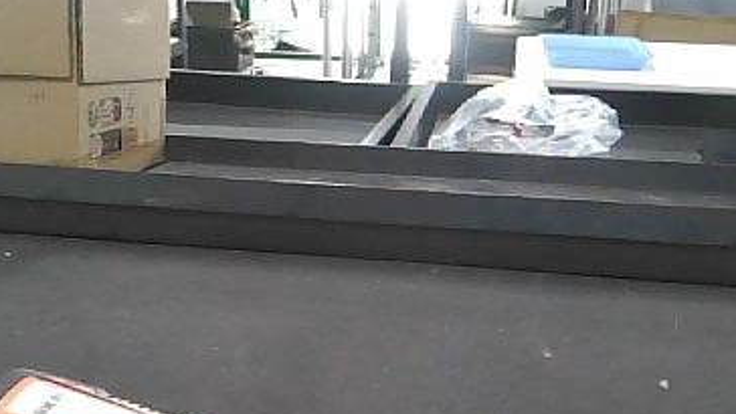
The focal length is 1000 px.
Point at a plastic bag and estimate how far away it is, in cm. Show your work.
Position in the image: (512, 116)
Edges: (453, 113), (616, 121)
Span in the image = sqrt((616 - 453)^2 + (121 - 113)^2) = 163 px
Actual span: about 28.1 cm
Depth = focal length * actual span / span in the image = 1000 * 28.1 / 163 = 172.4 cm
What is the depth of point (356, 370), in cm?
78.9
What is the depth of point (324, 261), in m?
1.003
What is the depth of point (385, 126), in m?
1.635
